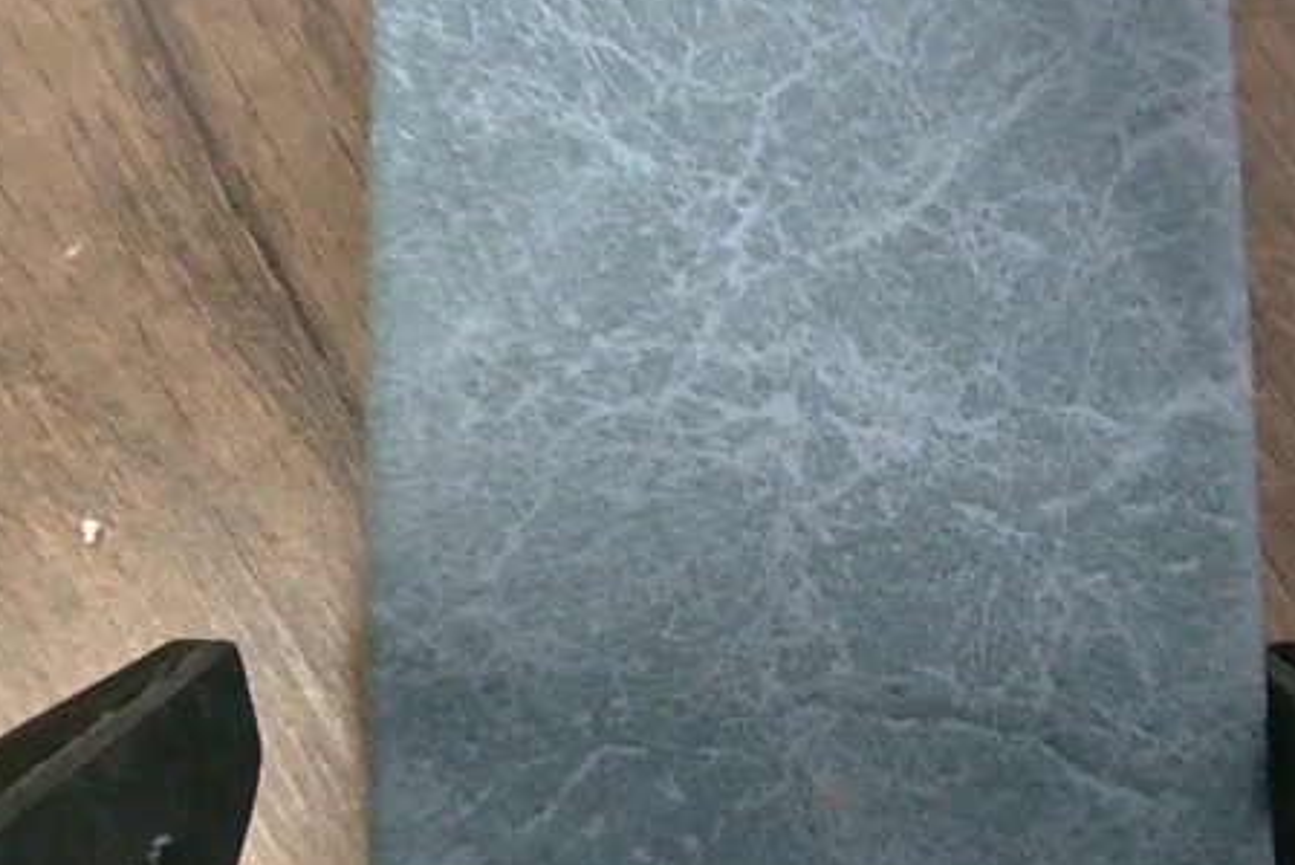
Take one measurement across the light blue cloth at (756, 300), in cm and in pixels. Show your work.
Actual size ≈ 6.2 cm
Opposite edges: (377, 300), (1244, 300)
Size in pixels = 1244 − 377 = 867 px
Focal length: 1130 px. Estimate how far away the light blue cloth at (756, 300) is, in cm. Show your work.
Distance = focal length × actual size ÷ size in pixels = 1130 × 6.2 ÷ 867 = 8.1 cm
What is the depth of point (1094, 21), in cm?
8.2
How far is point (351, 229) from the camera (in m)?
0.118
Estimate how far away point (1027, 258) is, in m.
0.080
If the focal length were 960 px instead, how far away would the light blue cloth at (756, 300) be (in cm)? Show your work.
Distance = focal length × actual size ÷ size in pixels = 960 × 6.2 ÷ 867 = 6.9 cm
